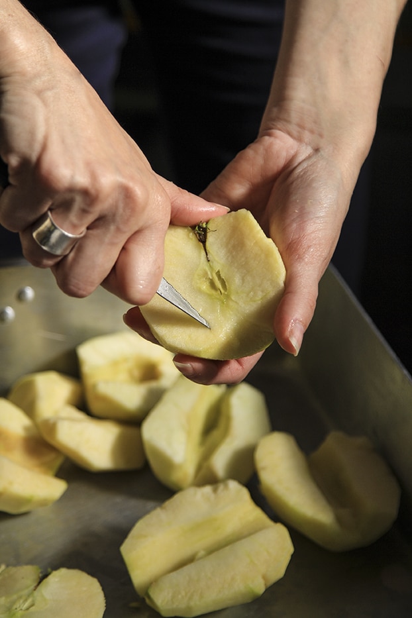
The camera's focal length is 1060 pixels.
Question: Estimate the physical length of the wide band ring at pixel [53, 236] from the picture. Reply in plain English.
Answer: About 18 mm.

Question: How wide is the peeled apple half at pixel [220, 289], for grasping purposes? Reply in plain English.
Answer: Maybe 71 mm.

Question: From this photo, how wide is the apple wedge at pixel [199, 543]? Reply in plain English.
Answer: Roughly 61 mm.

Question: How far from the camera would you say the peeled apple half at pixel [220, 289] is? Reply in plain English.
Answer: Estimated at 504 mm.

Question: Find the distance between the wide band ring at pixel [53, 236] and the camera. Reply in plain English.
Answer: I'd say 430 mm.

